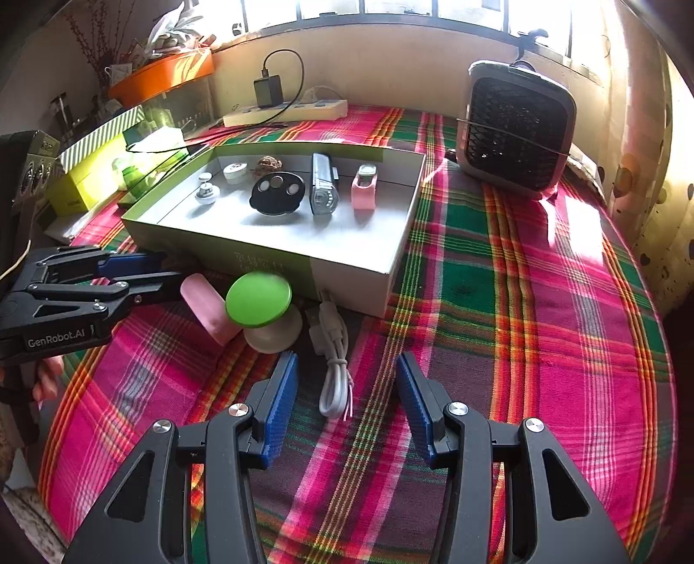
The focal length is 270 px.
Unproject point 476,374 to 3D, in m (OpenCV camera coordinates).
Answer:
(0.068, 0.043, 0.121)

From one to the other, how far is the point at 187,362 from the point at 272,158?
19.5cm

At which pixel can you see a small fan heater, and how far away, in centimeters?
[516, 130], 17.5 centimeters

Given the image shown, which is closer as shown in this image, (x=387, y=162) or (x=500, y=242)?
(x=500, y=242)

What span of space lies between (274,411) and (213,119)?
0.738m

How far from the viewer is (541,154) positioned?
173 mm

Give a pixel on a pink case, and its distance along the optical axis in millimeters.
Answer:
(208, 310), 128 millimeters

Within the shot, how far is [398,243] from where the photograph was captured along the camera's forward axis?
5.08 inches

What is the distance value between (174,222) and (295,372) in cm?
21.0

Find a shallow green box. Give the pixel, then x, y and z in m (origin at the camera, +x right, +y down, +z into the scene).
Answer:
(226,256), at (-0.073, -0.021, 0.151)

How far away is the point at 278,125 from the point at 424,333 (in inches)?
16.50

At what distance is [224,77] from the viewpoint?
45.7 cm

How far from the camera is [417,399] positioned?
8.2 cm

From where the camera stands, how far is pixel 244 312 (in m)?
0.116

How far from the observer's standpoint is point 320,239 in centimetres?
18.7

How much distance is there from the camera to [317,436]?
10.8 cm

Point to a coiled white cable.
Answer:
[334, 373]

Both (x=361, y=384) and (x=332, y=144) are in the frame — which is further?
(x=332, y=144)

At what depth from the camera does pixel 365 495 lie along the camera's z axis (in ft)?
0.293

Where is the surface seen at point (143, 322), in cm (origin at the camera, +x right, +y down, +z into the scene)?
(-14.4, 2.2, 15.0)

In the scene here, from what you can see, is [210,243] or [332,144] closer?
[210,243]
